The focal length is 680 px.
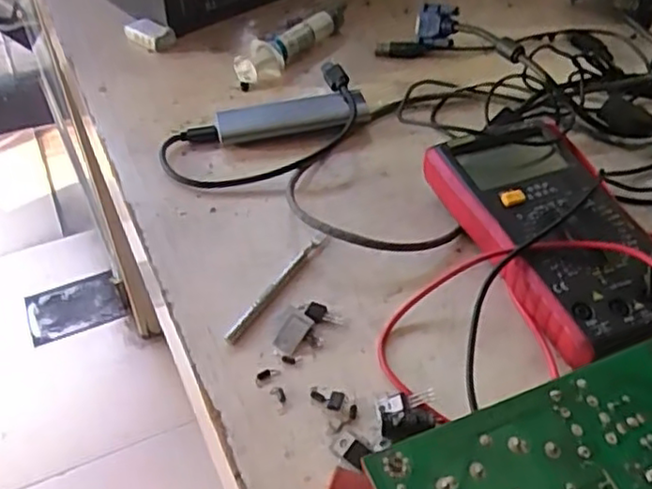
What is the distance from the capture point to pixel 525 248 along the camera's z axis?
13.38 inches

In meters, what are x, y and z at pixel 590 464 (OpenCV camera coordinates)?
(0.068, 0.056, 0.171)

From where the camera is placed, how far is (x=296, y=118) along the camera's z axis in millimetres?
459

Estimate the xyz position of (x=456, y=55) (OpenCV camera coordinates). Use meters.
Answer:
(0.102, -0.147, 0.529)

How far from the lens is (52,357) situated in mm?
1226

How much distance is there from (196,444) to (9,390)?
1.118ft

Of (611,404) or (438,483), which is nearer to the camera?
(438,483)

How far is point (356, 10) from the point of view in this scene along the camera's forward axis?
1.859 feet

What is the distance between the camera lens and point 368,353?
1.101 feet

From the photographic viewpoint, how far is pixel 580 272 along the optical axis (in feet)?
1.10

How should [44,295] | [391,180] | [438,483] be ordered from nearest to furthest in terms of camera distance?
[438,483], [391,180], [44,295]

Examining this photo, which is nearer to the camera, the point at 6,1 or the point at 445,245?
the point at 445,245

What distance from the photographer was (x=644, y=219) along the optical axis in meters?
0.41

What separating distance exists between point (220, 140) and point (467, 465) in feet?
1.07

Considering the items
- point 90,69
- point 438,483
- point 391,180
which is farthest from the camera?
point 90,69

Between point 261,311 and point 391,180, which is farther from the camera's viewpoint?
point 391,180

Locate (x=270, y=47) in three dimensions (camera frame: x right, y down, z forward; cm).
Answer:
(-4.0, -14.3, 49.8)

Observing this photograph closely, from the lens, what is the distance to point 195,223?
40.9 centimetres

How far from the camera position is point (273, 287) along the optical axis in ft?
1.20

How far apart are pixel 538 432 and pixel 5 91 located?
1799mm

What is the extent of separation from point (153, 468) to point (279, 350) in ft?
2.91

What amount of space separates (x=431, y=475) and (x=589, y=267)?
20.7 cm

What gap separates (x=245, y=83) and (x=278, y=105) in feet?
0.15
